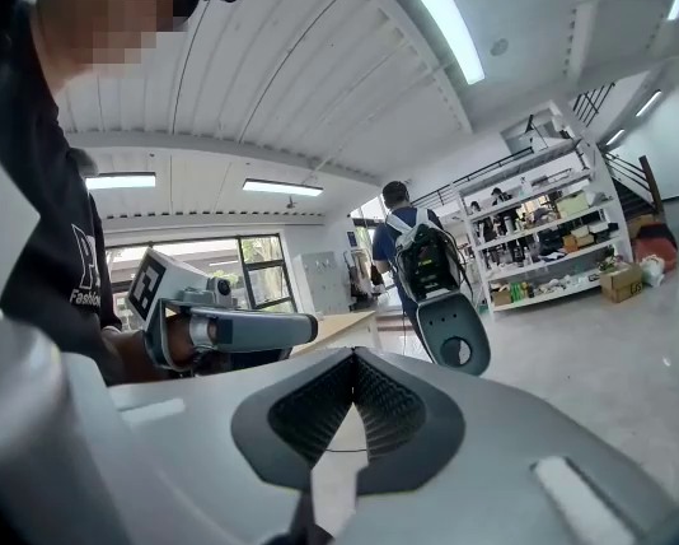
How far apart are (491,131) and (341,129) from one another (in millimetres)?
2354

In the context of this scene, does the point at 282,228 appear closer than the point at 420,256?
No

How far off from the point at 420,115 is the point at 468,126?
80.1 cm

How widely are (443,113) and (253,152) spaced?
253.9 centimetres

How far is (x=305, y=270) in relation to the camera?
3807 millimetres

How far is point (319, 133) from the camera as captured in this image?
6.543ft

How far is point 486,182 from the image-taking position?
2.111 m

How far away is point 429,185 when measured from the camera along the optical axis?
7321 mm

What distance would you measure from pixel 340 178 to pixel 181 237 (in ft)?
9.787

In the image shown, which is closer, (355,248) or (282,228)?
(282,228)

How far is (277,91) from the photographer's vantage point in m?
1.279

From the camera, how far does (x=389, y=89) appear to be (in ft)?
4.899

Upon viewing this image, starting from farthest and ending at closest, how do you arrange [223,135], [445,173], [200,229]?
1. [445,173]
2. [200,229]
3. [223,135]

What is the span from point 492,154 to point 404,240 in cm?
811.4

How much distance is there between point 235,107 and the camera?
4.279ft

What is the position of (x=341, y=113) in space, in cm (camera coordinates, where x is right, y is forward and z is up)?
(-0.7, 176.0, 177.1)

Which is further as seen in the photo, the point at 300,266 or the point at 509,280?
the point at 300,266

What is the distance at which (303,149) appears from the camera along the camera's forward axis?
2229mm

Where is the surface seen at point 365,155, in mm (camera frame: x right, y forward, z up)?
(397, 2726, 1851)

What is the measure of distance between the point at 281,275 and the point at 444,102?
14.050 feet

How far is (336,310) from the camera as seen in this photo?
13.480 ft

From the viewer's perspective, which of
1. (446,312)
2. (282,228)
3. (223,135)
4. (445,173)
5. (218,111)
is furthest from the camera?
(445,173)

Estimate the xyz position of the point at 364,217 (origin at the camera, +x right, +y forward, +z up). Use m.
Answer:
(0.788, 5.969, 1.776)
